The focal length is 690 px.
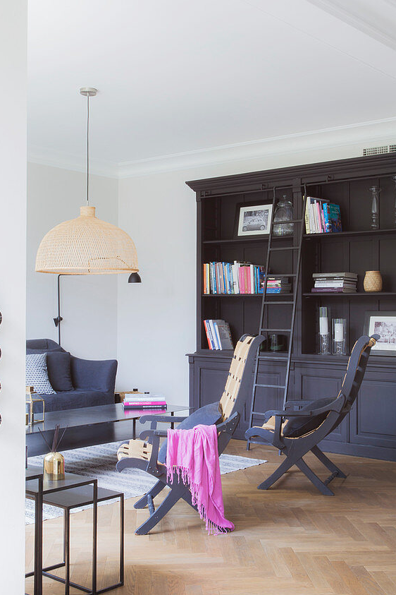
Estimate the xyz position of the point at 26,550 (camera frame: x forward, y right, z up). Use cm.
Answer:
(355, -88, -130)

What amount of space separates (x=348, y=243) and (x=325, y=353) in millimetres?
1058

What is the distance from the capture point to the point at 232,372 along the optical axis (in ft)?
15.4

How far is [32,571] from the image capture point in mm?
3264

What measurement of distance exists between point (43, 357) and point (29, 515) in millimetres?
2713

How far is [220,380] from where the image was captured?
6712 millimetres

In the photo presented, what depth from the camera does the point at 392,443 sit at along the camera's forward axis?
5.66 m

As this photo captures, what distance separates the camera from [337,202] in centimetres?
650

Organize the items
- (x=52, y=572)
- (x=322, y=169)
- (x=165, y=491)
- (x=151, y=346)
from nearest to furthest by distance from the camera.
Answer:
(x=52, y=572) → (x=165, y=491) → (x=322, y=169) → (x=151, y=346)

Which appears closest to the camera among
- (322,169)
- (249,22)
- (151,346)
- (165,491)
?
(249,22)

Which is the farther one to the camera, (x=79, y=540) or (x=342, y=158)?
(x=342, y=158)

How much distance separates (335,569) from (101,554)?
118cm

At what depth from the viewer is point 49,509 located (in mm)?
4403

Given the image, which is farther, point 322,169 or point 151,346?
point 151,346

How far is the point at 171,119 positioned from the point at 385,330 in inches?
104

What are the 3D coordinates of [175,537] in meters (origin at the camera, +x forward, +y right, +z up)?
(3.83, -0.12, -1.33)

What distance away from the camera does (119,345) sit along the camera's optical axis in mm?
8143

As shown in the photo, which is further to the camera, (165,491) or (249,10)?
(165,491)

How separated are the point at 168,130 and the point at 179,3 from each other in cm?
270

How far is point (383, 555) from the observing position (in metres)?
3.49

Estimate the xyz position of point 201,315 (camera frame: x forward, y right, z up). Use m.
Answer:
(6.96, 0.03, -0.18)

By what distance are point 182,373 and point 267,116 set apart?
2971 mm

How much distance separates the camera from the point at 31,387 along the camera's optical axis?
15.8 feet
